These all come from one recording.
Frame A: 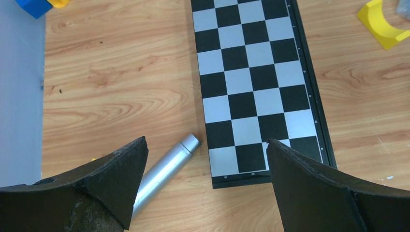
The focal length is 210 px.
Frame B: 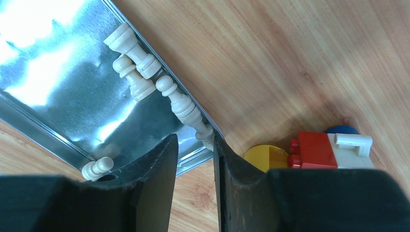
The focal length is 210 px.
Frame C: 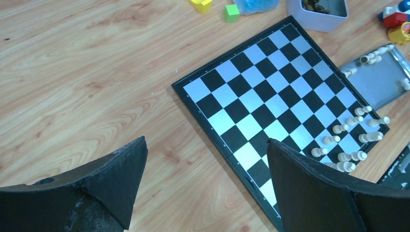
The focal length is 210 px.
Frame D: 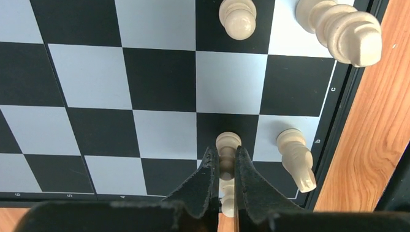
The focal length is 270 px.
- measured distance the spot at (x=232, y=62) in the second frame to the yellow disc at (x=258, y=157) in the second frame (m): 0.074
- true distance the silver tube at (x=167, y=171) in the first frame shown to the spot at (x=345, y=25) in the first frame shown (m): 0.363
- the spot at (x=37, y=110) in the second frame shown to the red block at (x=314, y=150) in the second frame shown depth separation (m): 0.021
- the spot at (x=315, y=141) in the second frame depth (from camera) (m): 0.140
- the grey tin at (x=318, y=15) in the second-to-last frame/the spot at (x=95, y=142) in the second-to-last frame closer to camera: spot at (x=95, y=142) in the second-to-last frame
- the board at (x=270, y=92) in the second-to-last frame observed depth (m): 0.396
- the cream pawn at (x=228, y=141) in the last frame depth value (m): 0.149
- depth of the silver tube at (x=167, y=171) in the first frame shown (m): 0.289
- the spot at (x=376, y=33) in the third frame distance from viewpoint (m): 0.524
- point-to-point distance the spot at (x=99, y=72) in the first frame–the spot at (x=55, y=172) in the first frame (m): 0.179
